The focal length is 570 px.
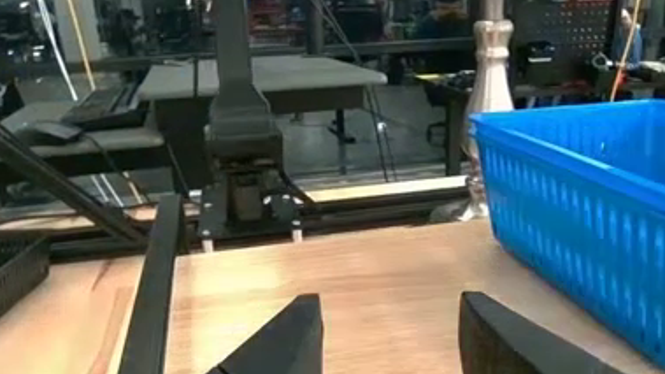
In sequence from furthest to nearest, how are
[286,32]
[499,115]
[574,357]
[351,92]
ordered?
1. [286,32]
2. [351,92]
3. [499,115]
4. [574,357]

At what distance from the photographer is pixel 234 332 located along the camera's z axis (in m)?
0.510

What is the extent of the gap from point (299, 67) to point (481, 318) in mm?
1304

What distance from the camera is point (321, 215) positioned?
2.528ft

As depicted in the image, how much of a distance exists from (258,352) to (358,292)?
1.664 feet

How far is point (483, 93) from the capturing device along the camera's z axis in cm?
61.9

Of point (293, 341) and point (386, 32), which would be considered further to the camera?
point (386, 32)

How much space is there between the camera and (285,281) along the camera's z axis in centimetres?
60.7

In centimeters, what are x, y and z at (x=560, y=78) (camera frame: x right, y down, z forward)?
(97.9, -46.4, 245.1)

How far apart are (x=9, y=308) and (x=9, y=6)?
3.549 m

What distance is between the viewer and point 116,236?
0.719m

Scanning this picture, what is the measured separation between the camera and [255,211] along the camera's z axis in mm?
711

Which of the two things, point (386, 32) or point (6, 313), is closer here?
point (6, 313)

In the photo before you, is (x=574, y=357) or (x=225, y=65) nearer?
(x=574, y=357)

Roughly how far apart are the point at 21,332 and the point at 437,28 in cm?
344.7

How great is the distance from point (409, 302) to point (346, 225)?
0.738 ft

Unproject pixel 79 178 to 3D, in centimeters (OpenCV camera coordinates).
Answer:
(-46.5, -1.5, 106.5)

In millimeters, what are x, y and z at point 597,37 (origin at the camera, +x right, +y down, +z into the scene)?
(1135, -636, 2449)

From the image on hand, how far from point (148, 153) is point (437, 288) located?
69.9 centimetres

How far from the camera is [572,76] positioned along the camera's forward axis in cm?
245.7

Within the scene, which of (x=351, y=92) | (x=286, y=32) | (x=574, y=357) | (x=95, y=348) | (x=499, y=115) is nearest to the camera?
(x=574, y=357)

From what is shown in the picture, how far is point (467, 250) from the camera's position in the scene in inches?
26.50

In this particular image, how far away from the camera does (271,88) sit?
1.133 m
